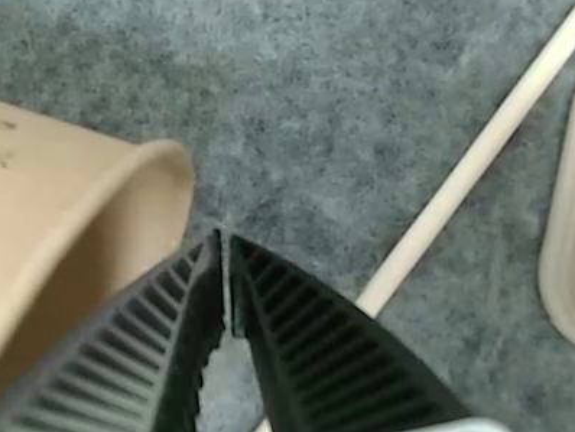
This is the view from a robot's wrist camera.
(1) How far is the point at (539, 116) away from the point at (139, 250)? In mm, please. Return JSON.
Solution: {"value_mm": 98}
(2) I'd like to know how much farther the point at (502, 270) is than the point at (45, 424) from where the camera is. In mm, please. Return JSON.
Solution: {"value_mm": 74}
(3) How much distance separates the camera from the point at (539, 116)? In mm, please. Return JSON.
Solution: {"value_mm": 153}
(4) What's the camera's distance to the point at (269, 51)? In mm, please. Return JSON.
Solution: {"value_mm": 146}
